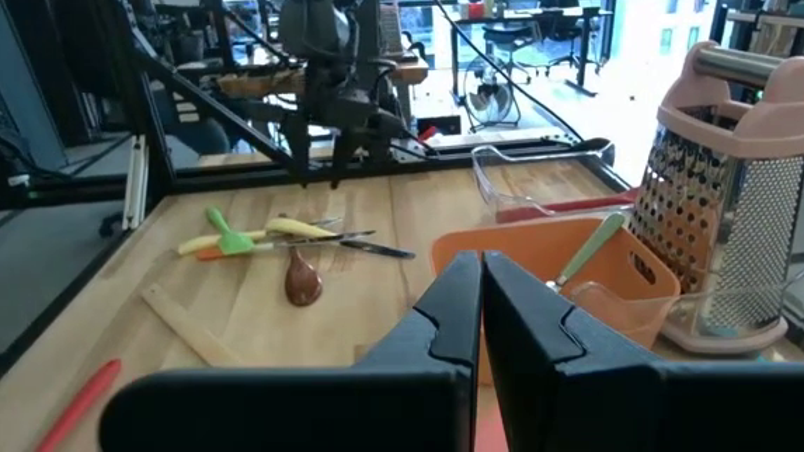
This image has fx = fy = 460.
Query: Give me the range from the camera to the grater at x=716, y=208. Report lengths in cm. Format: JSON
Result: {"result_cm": 36.1}
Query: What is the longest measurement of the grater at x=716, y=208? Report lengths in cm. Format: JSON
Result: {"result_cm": 25.2}
